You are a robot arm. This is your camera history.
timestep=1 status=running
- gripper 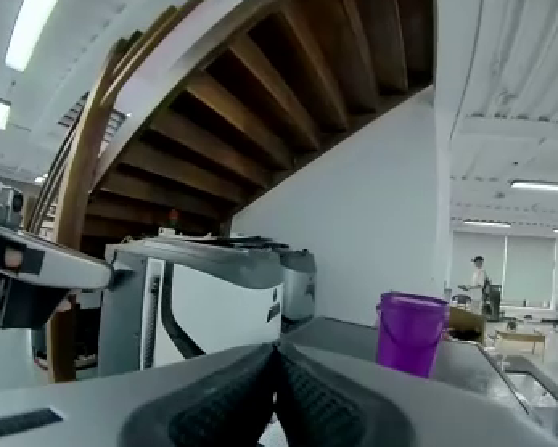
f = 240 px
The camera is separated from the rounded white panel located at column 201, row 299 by 0.7 m.
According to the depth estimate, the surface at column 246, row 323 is 0.8 m from the camera.
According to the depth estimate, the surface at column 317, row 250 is 1.9 m from the camera.
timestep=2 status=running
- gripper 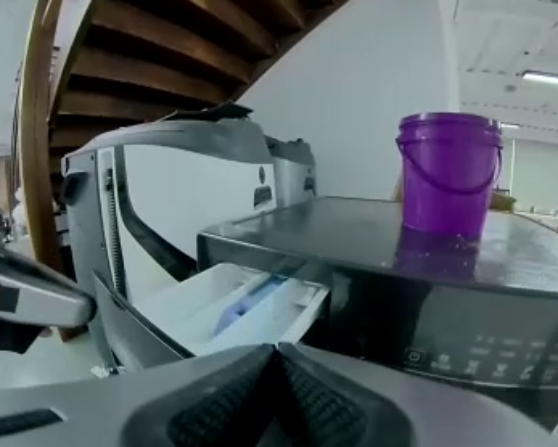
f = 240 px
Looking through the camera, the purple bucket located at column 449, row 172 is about 0.3 m away.
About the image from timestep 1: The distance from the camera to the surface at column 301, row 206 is 2.0 m.
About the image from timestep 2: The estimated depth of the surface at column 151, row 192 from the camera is 0.6 m.
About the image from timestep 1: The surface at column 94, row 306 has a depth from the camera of 1.6 m.
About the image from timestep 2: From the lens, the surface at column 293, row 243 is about 0.3 m away.
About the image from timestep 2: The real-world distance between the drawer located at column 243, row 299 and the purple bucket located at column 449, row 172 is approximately 0.3 m.
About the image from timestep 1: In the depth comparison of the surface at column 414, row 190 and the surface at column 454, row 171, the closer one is the surface at column 414, row 190.
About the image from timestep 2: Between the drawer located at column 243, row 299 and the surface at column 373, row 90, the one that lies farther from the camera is the surface at column 373, row 90.
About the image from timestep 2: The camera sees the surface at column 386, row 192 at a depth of 1.6 m.
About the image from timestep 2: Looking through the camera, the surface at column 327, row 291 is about 0.2 m away.
